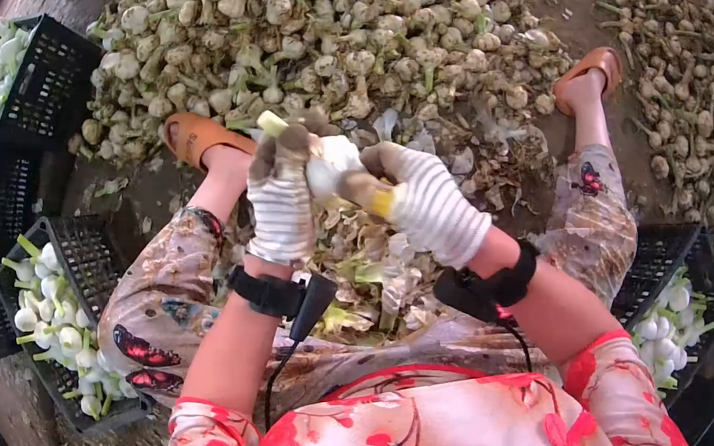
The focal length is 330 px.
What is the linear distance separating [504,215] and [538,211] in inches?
3.26

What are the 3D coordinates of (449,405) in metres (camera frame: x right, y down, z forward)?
(0.069, 0.133, 0.209)

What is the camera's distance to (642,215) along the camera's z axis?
620mm

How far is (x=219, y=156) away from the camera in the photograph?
0.571 m

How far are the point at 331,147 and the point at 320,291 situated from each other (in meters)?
0.143

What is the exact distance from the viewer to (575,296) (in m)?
0.246

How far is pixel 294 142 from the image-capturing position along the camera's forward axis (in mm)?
260

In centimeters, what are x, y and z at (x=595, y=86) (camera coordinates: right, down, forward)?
(52.1, -29.4, 53.2)

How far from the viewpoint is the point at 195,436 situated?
0.709 ft

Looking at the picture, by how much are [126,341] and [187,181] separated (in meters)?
0.454

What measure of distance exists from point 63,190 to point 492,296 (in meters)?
1.001

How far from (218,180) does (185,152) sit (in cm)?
12.7

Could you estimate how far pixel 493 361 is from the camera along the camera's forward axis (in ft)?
1.076

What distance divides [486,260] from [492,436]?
137mm

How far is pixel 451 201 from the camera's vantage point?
0.251 metres

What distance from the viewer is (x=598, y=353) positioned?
0.223m

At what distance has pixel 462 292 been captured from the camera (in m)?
0.289

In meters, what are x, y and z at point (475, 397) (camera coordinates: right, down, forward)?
(0.090, 0.129, 0.210)
